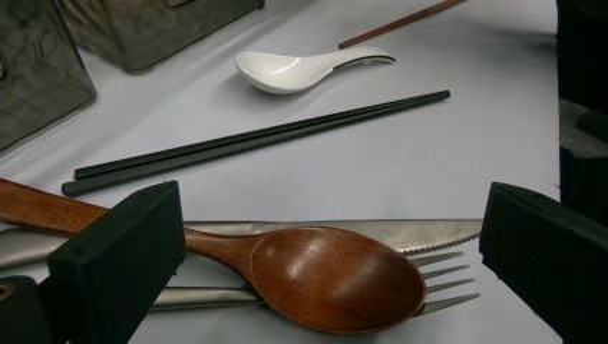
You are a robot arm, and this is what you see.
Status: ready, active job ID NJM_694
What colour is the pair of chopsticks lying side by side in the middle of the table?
The pair of chopsticks is a dark, blackish green.

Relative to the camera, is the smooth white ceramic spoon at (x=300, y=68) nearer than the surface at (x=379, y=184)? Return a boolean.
false

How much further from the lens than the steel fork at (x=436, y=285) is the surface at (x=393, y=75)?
~10.6 cm

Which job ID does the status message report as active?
The active job ID is NJM_694.

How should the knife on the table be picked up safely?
By its handle, avoiding the blade

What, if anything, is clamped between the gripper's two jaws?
Nothing, the jaws are open

